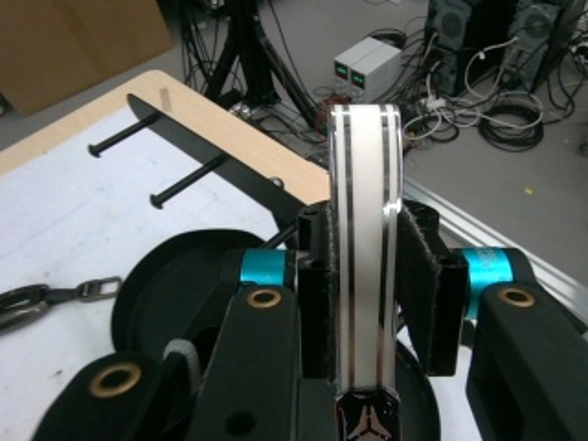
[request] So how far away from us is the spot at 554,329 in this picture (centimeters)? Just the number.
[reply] 5.7
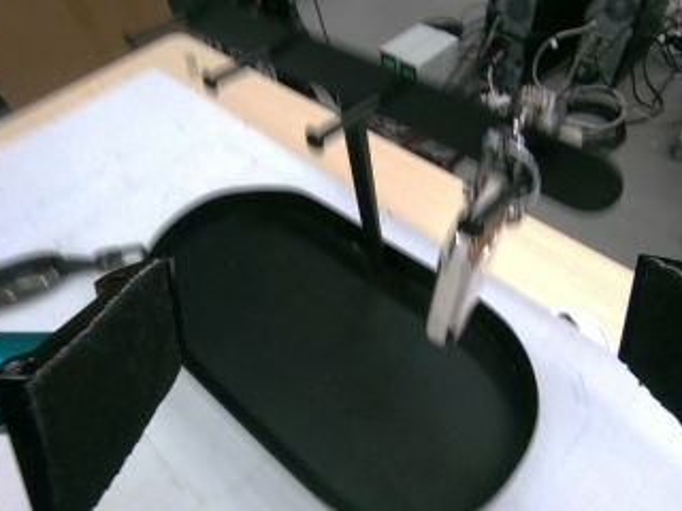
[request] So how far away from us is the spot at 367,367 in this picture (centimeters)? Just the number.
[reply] 30.4
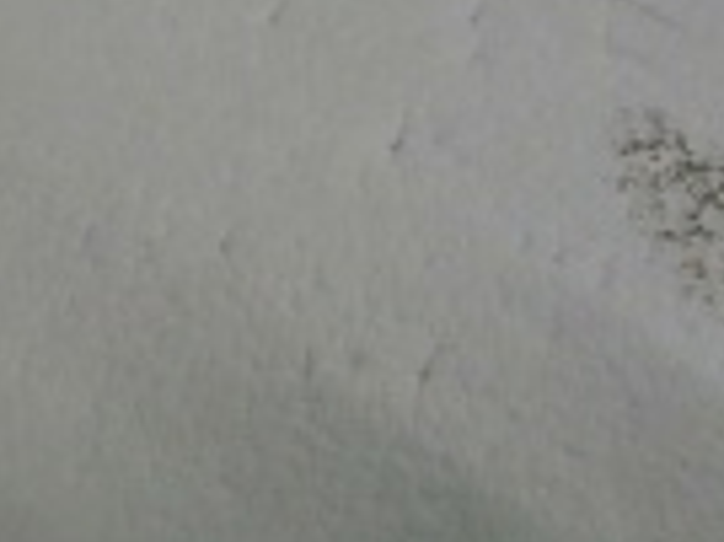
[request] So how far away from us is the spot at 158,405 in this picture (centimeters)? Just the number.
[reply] 13.6
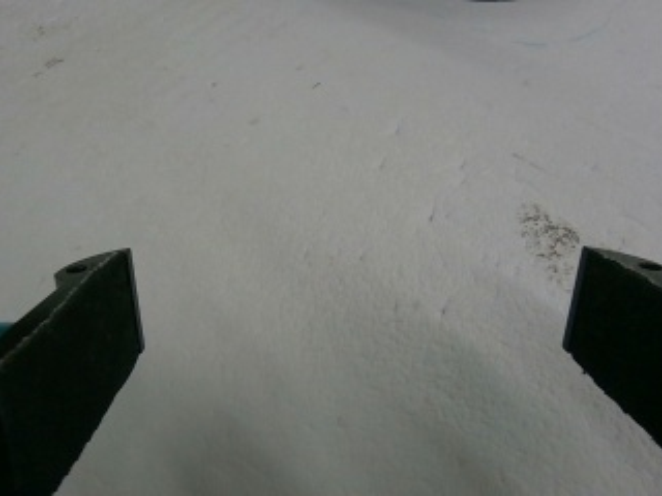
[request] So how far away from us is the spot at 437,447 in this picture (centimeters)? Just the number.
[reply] 11.2
